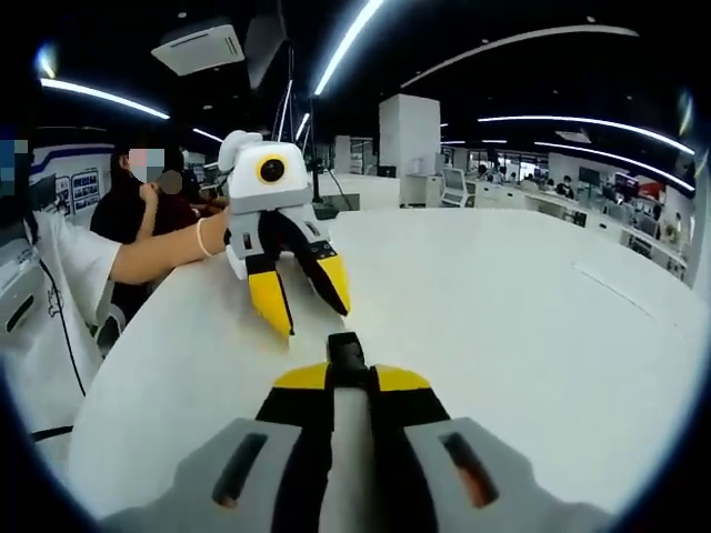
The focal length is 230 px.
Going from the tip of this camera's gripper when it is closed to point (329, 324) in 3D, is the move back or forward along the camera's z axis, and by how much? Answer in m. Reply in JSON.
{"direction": "forward", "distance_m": 0.049}

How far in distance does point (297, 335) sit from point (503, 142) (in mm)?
6239

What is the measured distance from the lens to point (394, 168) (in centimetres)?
464.9

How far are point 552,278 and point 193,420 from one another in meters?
0.384

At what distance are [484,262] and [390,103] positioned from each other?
5.432 meters

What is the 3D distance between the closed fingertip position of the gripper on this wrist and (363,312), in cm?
6.5

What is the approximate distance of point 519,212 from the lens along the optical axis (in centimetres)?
66.7

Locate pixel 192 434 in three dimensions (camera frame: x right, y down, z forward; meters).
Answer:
(-0.087, 0.092, 0.077)

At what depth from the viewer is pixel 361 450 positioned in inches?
3.29

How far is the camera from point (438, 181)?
3532 mm

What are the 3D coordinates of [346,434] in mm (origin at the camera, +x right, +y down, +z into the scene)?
(-4, 83, 92)

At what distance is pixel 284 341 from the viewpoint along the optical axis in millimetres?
157

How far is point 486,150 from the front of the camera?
14.909 ft

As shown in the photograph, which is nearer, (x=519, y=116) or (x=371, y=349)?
(x=371, y=349)

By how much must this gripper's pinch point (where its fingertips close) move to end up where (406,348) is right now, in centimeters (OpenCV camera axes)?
(2.3, 0.1, 2.2)

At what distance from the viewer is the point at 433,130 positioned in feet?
14.238

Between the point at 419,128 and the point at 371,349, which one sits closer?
the point at 371,349

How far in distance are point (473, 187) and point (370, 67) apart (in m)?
2.831

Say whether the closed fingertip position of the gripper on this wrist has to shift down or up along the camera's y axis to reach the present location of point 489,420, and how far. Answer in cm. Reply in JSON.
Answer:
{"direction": "down", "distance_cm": 2.7}

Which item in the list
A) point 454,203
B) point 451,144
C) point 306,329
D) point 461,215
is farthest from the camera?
point 451,144

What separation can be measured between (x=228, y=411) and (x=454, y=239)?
382 mm

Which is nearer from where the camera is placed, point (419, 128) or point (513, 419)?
point (513, 419)

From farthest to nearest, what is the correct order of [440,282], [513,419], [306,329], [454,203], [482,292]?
[454,203] → [440,282] → [482,292] → [306,329] → [513,419]

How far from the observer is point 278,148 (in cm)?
18.6

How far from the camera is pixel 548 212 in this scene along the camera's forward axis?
6.544ft

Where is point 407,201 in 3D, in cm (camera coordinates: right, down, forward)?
(106.8, -130.7, 461.3)

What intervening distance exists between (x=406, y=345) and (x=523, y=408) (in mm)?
92
